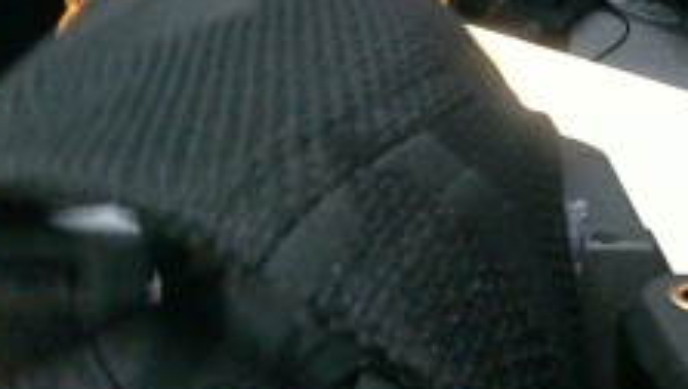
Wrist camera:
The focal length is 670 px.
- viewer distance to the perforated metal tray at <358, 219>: Not found
